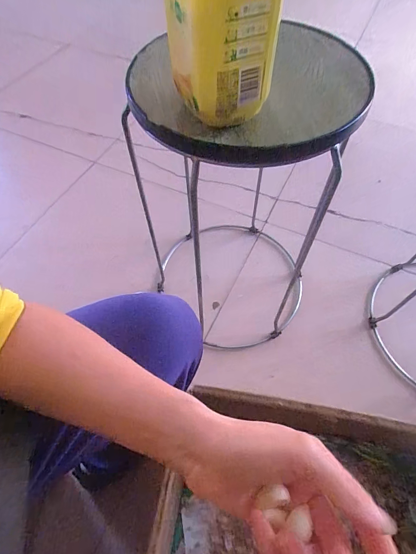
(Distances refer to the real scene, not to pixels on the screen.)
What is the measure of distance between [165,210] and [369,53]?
71.6 centimetres

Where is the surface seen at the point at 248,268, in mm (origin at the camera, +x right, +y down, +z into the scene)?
(109, -24, 854)

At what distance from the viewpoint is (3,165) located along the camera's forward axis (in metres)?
1.340

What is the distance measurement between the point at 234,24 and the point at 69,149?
3.600 ft

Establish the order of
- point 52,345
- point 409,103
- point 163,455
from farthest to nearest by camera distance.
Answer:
1. point 409,103
2. point 52,345
3. point 163,455

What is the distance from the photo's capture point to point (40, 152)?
124.2cm

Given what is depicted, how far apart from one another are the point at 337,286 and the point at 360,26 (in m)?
0.576

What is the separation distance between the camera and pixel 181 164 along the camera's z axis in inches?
39.57

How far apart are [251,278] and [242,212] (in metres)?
0.221

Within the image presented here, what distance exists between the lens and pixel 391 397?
2.219ft

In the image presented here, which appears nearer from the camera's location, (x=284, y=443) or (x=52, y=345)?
(x=284, y=443)

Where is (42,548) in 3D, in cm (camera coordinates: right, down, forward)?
(-28.6, 46.9, 54.9)

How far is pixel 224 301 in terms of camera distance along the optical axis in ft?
2.631

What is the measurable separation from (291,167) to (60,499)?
37.59 inches

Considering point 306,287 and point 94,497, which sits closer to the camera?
point 94,497

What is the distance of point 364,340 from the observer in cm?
74.2

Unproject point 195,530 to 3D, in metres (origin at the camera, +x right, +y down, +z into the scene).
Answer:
(-0.020, 0.424, 0.532)

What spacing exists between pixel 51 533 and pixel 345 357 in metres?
0.667

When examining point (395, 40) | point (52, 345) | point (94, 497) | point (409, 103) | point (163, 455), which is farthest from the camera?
point (409, 103)

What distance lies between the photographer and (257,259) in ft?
2.847

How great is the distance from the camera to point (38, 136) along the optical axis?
121.5 cm

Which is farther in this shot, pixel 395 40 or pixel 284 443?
pixel 395 40

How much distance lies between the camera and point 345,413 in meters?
0.449
